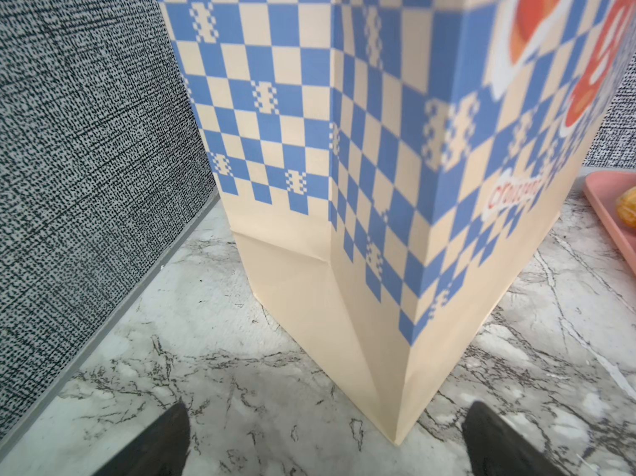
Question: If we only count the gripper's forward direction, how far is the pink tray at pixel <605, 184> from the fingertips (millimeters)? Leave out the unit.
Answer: 233

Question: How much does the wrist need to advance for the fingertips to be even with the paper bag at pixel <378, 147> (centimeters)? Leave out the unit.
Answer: 2.6

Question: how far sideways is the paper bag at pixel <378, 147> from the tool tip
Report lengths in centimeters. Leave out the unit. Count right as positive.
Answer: +1.8

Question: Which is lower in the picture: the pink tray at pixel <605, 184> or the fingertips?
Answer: the fingertips

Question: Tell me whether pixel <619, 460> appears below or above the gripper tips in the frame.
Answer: below

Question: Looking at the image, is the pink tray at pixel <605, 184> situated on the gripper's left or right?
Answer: right

